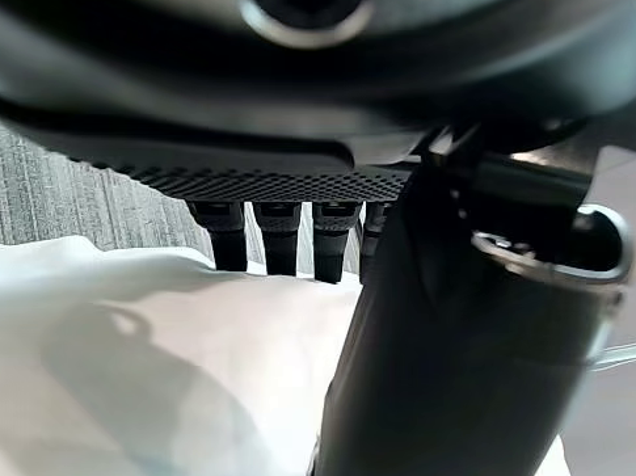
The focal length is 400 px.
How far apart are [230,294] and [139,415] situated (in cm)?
4.5

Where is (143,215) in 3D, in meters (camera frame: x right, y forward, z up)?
(-0.339, 0.775, 0.042)

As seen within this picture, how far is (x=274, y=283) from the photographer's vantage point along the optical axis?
0.454 ft

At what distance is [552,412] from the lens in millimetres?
61

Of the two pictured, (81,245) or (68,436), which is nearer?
(68,436)

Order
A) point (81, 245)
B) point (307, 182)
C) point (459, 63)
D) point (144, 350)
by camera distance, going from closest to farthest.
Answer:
1. point (459, 63)
2. point (307, 182)
3. point (144, 350)
4. point (81, 245)

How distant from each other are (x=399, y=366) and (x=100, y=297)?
9.5 centimetres

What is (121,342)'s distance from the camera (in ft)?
0.357

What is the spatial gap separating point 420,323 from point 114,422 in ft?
0.258

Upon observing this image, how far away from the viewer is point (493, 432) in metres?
0.062

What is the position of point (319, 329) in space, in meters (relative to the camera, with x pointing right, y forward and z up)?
(0.000, 0.126, -0.030)

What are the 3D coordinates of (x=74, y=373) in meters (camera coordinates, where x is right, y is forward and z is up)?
(-0.063, 0.098, -0.035)

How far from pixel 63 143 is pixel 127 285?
0.066 meters

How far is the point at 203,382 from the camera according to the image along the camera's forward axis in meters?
0.106

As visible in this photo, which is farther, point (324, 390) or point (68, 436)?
point (324, 390)

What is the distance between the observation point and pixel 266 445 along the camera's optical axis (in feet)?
0.325

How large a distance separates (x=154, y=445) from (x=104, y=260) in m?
0.074

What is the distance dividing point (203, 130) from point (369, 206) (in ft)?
0.242

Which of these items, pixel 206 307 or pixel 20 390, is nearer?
pixel 20 390

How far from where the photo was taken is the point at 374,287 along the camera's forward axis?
0.220 ft

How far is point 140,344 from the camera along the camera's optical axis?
0.361 feet

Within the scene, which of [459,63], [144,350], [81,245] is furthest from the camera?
[81,245]

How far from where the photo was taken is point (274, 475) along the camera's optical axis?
95 millimetres
